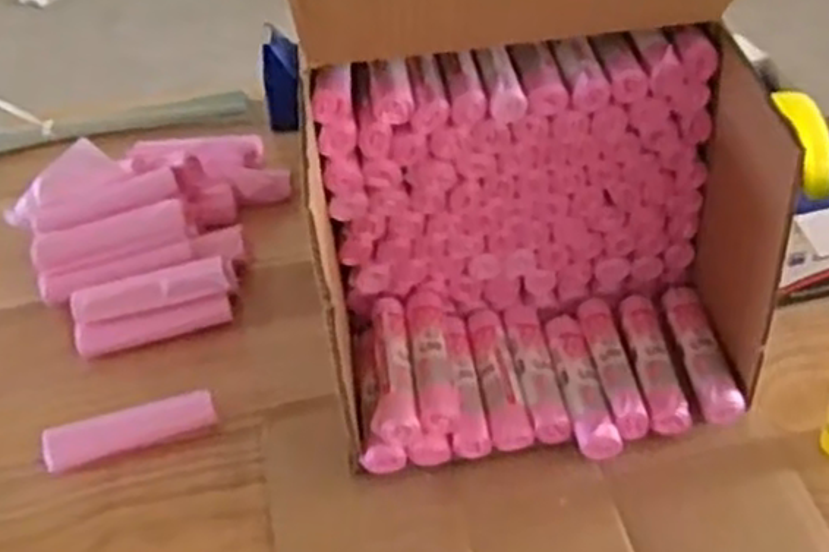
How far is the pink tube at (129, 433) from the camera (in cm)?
76.6
